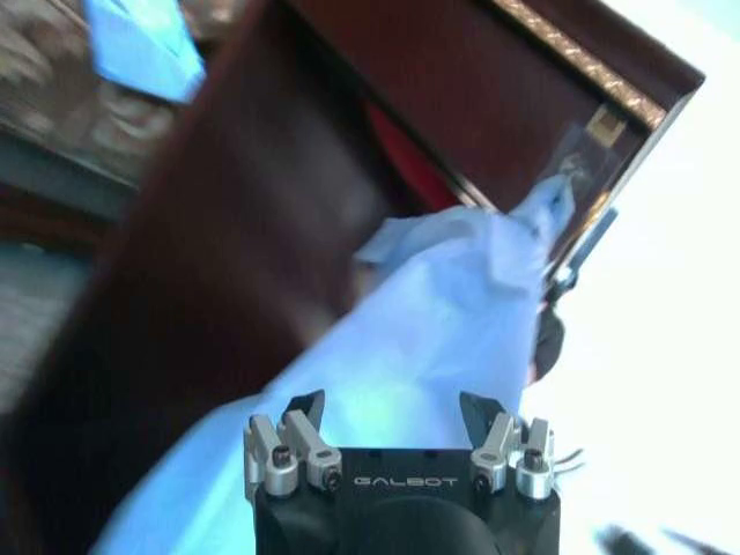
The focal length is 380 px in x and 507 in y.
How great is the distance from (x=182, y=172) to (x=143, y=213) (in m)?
0.061

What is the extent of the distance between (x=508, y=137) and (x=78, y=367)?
0.556 meters

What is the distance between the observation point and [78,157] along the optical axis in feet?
2.216

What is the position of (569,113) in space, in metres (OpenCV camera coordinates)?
(0.190, -0.123, 0.368)

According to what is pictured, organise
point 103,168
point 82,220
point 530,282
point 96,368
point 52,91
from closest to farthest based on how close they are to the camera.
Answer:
point 530,282 < point 96,368 < point 52,91 < point 103,168 < point 82,220

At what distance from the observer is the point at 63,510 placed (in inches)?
18.32

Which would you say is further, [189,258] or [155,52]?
[155,52]

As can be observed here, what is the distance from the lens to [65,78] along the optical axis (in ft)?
2.009

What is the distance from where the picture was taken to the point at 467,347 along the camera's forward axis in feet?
1.039

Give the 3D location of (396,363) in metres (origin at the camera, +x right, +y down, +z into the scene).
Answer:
(0.016, 0.049, 0.301)

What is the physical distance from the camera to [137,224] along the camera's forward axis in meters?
0.467

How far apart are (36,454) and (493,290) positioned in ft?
1.891

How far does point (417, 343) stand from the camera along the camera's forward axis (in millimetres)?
309

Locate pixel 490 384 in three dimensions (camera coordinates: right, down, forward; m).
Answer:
(0.096, 0.065, 0.315)

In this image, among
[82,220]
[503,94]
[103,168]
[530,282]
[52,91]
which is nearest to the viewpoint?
[530,282]

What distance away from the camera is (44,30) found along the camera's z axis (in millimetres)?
572

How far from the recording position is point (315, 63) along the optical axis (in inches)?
18.93

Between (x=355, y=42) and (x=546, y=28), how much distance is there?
0.206m

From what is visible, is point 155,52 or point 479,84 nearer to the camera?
point 479,84

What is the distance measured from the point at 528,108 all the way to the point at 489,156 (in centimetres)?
5.3

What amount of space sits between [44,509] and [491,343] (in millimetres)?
559

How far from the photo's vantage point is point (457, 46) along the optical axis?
0.408 meters

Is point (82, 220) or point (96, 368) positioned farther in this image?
point (82, 220)
